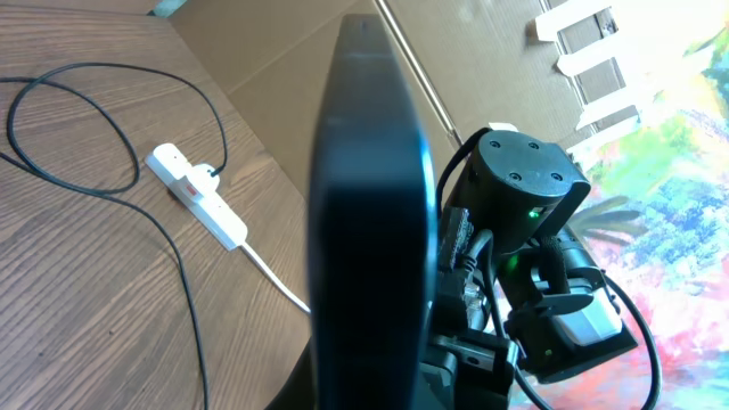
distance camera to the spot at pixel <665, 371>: 129 centimeters.
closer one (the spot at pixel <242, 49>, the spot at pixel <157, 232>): The spot at pixel <157, 232>.
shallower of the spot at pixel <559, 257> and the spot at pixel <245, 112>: The spot at pixel <559, 257>.
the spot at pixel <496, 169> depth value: 20 centimeters.
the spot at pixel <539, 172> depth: 21 centimeters.
